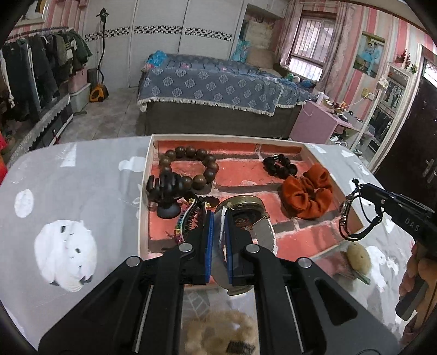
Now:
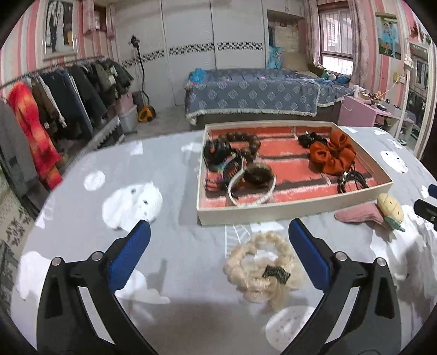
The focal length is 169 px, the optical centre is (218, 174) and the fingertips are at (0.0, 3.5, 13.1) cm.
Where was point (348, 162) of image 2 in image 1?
[325, 205]
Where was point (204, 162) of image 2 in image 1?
[146, 198]
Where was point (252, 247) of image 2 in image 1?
[212, 327]
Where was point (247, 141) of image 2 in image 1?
[200, 160]
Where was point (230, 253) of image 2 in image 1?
[187, 329]
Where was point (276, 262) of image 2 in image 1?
[239, 333]
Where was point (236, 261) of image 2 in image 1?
[196, 344]
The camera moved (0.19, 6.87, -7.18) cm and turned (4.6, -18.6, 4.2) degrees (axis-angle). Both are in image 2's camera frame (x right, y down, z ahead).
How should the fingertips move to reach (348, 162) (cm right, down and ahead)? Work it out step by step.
Match in image 1: (325, 205)
Lens distortion: too large to triangulate
Depth by eye ≈ 23.4 cm
Right of the camera ≈ 23.1 cm
Down from the camera ≈ -2.1 cm
From the fingertips = (right, down, depth) − fingertips = (23.1, -2.1, 23.4) − (0.0, 3.5, 13.1) = (23.1, -5.6, 10.3) cm
Between the fingers? no
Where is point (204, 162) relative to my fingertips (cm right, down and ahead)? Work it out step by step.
Match in image 1: (146, 198)
Lens distortion: small
With the camera's turn undone = (146, 198) rotated by (-4.6, 18.6, -4.2) degrees = (206, 213)
Shift in y = 213 − 162 = 51 px
Pixels from centre = 213 − 174 = 39 px
Depth = (focal length × move down − pixels from centre × move ahead) / shift = (169 × 6.87 − 39 × (-7.18)) / 51 = (1161.03 − (-280.02)) / 51 = 1441.05 / 51 = 28.3 cm
Right of the camera ≈ -2.2 cm
Down from the camera ≈ -1.9 cm
From the fingertips = (right, down, depth) − fingertips = (-2.2, -1.9, 28.3) − (0.0, 3.5, 13.1) = (-2.2, -5.4, 15.2) cm
Between the fingers? no
